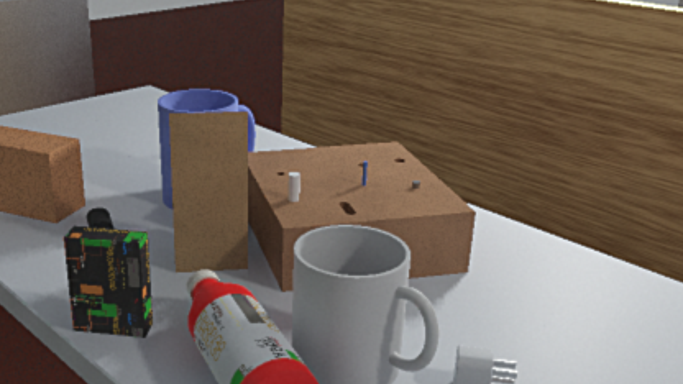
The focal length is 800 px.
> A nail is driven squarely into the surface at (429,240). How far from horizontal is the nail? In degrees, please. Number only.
0
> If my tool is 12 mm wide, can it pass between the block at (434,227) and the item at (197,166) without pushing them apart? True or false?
true
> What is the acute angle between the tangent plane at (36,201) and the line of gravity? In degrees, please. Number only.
0
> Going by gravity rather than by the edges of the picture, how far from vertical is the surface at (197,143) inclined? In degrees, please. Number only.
0
